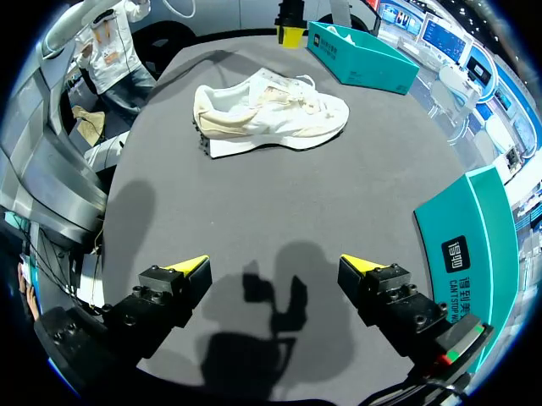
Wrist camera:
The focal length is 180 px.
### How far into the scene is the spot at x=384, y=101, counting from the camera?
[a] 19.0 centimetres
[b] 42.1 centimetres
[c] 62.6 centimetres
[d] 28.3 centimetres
[b]

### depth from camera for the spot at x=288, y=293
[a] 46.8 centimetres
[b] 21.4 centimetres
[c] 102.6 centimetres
[b]

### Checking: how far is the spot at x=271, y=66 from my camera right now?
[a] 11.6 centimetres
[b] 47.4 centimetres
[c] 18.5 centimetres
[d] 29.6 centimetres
[b]

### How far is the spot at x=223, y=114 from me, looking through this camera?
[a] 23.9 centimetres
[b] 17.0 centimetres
[a]

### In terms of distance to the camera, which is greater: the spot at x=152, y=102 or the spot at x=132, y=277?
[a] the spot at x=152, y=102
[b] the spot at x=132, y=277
[a]

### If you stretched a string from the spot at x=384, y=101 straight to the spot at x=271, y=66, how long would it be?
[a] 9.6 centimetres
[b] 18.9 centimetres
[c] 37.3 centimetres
[c]

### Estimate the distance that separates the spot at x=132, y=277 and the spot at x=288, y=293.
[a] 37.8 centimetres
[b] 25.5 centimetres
[b]

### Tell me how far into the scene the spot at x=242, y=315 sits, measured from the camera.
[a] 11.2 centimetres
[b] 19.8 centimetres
[b]

